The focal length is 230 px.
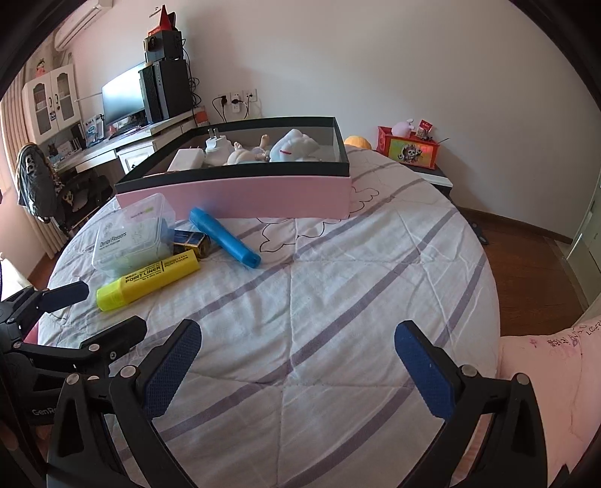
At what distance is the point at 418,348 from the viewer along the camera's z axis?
0.269 ft

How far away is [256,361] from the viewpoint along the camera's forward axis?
0.12 m

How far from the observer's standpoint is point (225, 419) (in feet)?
0.32

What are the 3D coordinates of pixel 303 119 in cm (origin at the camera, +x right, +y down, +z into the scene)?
(1.3, -24.2, 35.7)

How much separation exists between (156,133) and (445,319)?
128.4 centimetres

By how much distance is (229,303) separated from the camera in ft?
0.52

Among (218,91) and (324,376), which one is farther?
(218,91)

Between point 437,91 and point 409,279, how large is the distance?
1.46 metres

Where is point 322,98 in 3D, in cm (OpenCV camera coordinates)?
(15.2, -91.8, 110.7)

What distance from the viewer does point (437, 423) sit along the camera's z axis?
3.36 inches

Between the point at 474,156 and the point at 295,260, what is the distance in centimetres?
168.2

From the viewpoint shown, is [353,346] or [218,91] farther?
[218,91]

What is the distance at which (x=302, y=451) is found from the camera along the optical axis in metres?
0.09

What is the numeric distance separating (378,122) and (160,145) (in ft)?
4.00

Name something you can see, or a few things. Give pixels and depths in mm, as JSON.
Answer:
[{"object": "small doll", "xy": [243, 153], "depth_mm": 264}, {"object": "flat white charger", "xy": [186, 160], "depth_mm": 262}, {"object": "bed", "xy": [319, 300], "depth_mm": 155}, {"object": "wide shallow box", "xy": [240, 195], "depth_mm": 215}, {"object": "white plug adapter", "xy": [218, 148], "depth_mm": 277}]

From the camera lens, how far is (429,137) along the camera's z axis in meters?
1.07

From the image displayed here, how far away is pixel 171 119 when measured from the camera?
933 millimetres

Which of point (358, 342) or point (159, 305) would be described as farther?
point (159, 305)
